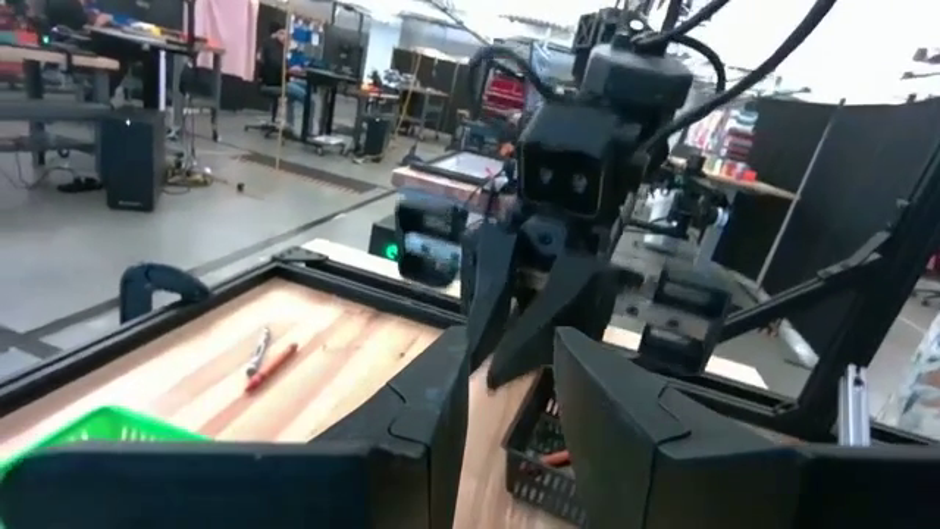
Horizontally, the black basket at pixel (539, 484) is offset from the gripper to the right.
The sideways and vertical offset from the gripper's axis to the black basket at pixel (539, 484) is 0.042 meters right and 0.232 meters down.
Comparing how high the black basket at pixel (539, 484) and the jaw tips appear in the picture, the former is lower.
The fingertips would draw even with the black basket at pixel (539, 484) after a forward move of 0.197 meters.
